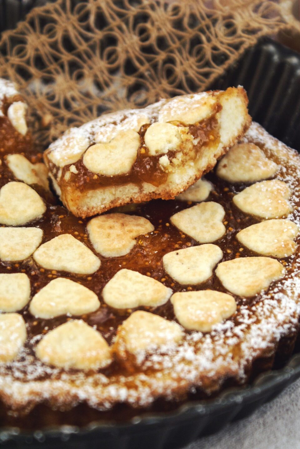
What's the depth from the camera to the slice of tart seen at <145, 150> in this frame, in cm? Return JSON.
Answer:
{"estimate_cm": 33.8}
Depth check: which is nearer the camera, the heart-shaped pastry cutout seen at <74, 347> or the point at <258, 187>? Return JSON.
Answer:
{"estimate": "heart-shaped pastry cutout seen at <74, 347>"}
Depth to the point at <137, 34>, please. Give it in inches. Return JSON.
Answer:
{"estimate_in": 18.9}
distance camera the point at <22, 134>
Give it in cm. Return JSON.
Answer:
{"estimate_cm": 38.9}
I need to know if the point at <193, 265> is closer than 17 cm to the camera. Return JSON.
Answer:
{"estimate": false}
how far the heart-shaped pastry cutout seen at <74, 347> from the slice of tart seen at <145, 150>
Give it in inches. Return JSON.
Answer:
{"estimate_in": 4.1}
